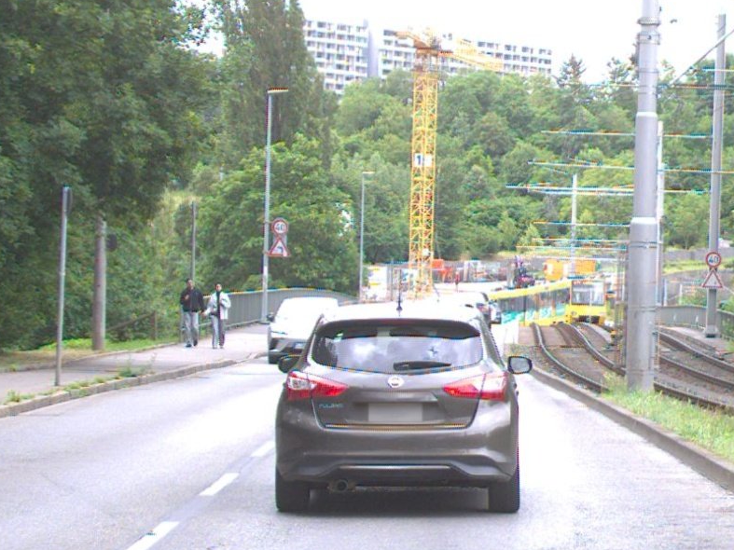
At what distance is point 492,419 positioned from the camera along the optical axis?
2198 centimetres

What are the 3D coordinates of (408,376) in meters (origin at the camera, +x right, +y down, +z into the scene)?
(0.28, 0.69, 22.05)

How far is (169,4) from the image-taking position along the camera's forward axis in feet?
195

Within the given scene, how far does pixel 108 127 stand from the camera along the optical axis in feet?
213

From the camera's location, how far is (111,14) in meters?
57.3

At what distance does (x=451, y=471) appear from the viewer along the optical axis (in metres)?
21.9

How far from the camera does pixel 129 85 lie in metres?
59.3

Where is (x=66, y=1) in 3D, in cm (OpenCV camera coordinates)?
(-516, -467, 5551)

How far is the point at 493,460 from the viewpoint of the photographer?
21.9m

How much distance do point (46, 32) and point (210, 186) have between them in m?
6.71

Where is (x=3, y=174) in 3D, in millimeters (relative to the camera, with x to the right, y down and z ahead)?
(-6244, -1701, 55421)

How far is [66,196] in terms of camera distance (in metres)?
57.9

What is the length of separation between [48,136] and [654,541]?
121 ft

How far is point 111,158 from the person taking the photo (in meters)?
62.8
